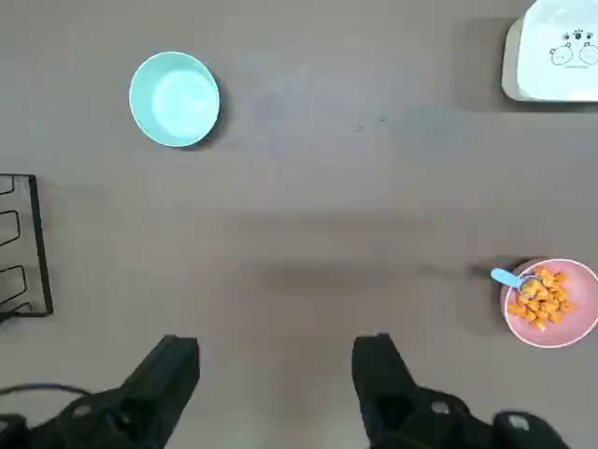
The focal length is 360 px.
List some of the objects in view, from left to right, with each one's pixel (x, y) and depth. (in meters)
black metal rack: [20, 201], 0.547 m
turquoise bowl: [174, 98], 0.512 m
blue spoon: [503, 276], 0.484 m
white plastic container: [551, 52], 0.430 m
pink bowl: [581, 284], 0.521 m

